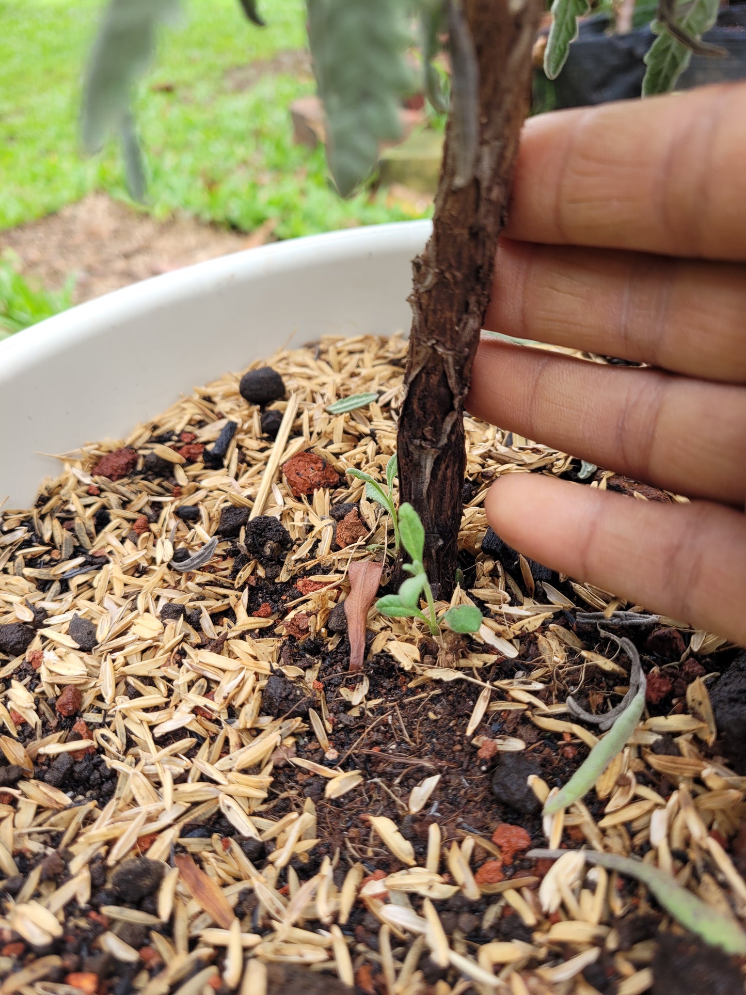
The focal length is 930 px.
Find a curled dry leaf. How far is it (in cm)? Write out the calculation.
Position in the image: (360, 606)
Edge pixels: (352, 669), (366, 560)
Apparent size = sqrt((366 - 352)^2 + (669 - 560)^2) = 110 px
Physical size: about 1.8 cm
Depth = focal length * physical size / apparent size = 930 * 1.8 / 110 = 15.2 cm
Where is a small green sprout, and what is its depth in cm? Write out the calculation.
Position in the image: (422, 584)
Edge pixels: (399, 508), (437, 635)
Apparent size = sqrt((437 - 399)^2 + (635 - 508)^2) = 133 px
Physical size: about 2.0 cm
Depth = focal length * physical size / apparent size = 930 * 2.0 / 133 = 14.0 cm
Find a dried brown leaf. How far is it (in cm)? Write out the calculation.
Position in the image: (205, 890)
Edge pixels: (177, 854), (230, 927)
Apparent size = sqrt((230 - 177)^2 + (927 - 854)^2) = 90 px
Physical size: about 1.2 cm
Depth = focal length * physical size / apparent size = 930 * 1.2 / 90 = 12.4 cm
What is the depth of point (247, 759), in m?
0.14
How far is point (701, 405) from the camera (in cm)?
14.2
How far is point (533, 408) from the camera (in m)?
0.15
